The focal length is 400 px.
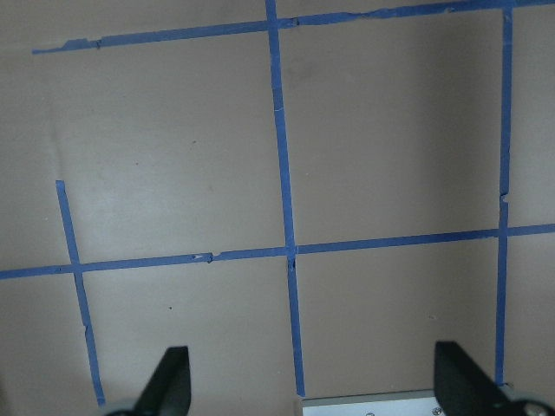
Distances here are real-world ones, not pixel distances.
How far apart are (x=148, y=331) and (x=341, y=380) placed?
0.239 meters

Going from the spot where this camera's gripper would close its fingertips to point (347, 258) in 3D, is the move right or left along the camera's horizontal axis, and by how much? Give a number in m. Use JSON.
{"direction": "right", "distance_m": 0.065}

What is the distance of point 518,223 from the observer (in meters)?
0.448

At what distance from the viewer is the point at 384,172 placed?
438 mm

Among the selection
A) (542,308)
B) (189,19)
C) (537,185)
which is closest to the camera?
(189,19)

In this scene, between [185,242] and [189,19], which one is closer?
[189,19]

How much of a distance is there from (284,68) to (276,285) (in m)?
0.240

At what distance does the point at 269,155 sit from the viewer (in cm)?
43.6

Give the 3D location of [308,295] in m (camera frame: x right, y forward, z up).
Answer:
(0.034, 0.468, -0.101)

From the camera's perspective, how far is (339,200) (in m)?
0.445

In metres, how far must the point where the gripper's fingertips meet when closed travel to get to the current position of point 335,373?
0.362

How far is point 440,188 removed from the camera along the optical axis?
44.1cm

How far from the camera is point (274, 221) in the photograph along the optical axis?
45.0 cm

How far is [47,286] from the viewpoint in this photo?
1.536 feet

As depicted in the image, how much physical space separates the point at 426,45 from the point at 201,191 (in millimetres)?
280

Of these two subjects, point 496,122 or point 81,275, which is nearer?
point 496,122

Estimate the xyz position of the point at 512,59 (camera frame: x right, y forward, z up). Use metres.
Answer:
(0.240, 0.413, 0.153)

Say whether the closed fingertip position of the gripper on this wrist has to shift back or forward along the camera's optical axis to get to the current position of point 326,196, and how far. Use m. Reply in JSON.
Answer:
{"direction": "forward", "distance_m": 0.284}

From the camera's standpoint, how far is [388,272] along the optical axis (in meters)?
0.462

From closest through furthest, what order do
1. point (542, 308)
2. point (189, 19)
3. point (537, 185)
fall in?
1. point (189, 19)
2. point (537, 185)
3. point (542, 308)

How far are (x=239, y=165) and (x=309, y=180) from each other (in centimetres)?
7.7

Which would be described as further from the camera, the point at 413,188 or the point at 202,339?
the point at 202,339

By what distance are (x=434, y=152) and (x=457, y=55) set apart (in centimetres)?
10.0

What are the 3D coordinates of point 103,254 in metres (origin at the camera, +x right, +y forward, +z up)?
(-0.200, 0.460, -0.053)

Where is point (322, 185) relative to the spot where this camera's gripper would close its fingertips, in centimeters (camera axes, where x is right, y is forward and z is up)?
(3.5, 28.2, 8.2)

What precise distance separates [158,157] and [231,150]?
0.080m

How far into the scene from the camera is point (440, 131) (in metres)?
0.429
